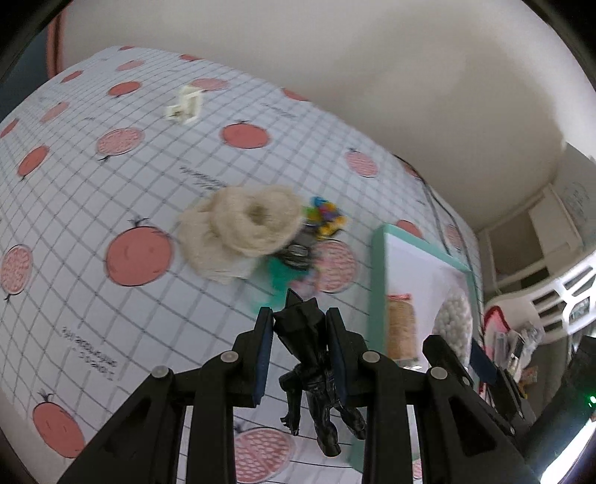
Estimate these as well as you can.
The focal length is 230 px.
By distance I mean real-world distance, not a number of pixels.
How much is the distance from pixel (268, 282) to pixel (280, 423)?

The distance is about 13.4 cm.

Who's farther from the camera here, pixel (436, 154) or pixel (268, 282)?

Pixel (436, 154) is farther.

Pixel (124, 146) and pixel (240, 414): which is further from the camera?

The farther one is pixel (124, 146).

Give the depth of pixel (339, 444) relative to the camera.

I'd say 16.9 cm.

I need to know which of pixel (280, 423) and pixel (403, 185) is farther from the camera.

Pixel (403, 185) is further away.

What is the distance between pixel (240, 414) and pixel (403, 185), measured point to point?

Roughly 43.4 cm in a straight line.

